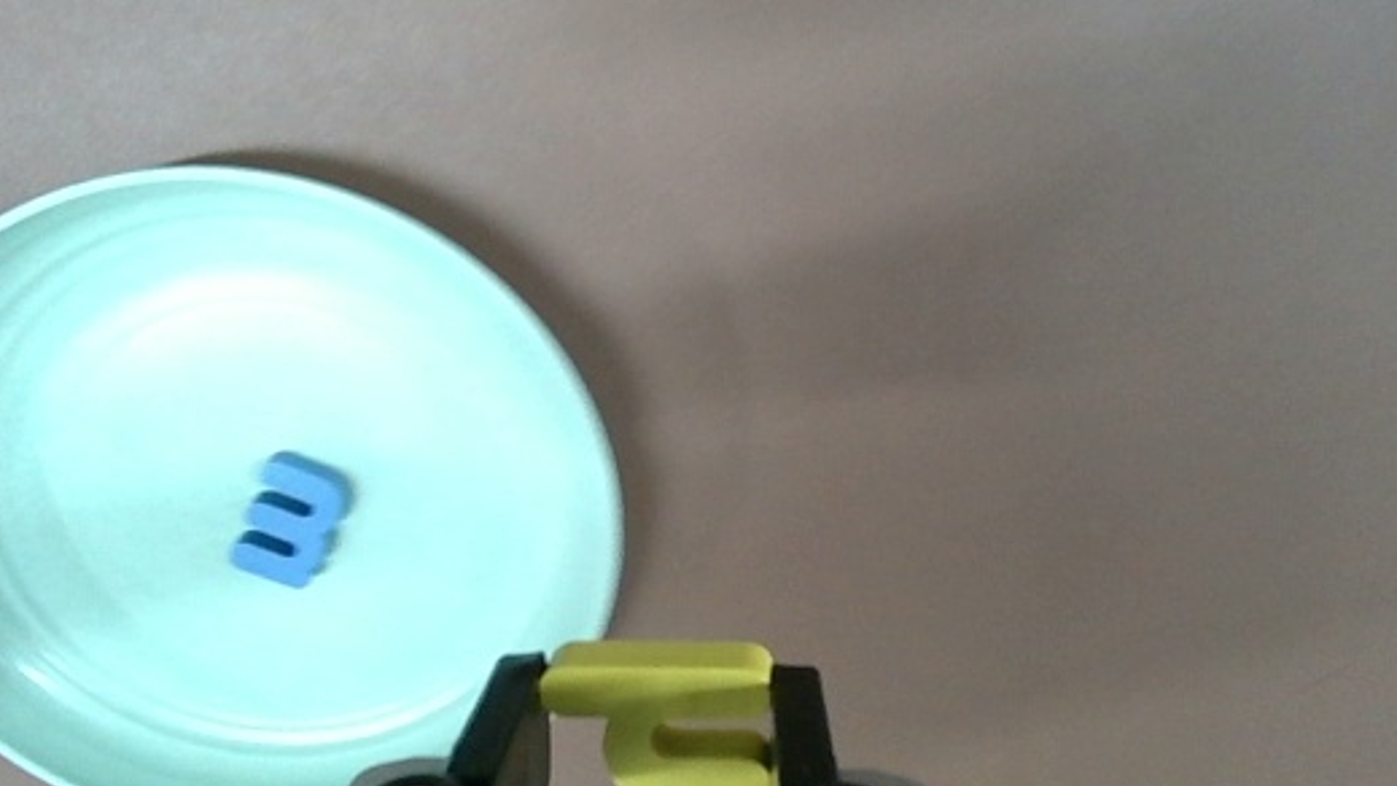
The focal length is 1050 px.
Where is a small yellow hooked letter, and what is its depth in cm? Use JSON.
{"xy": [660, 720], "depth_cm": 15.1}
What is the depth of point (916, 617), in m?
0.337
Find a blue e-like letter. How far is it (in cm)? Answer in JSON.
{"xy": [292, 520], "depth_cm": 29.6}
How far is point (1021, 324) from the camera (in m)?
0.309
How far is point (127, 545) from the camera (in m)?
0.300
